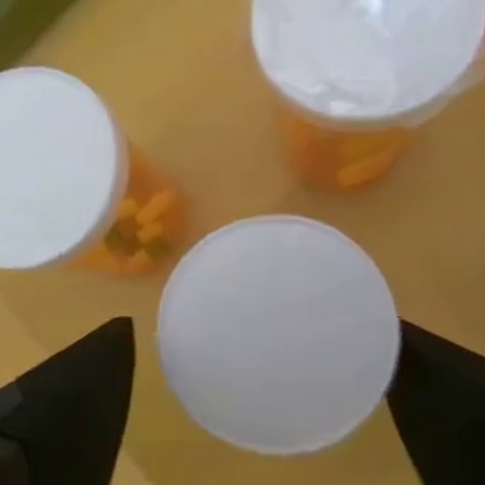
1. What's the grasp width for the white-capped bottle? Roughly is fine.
44 mm
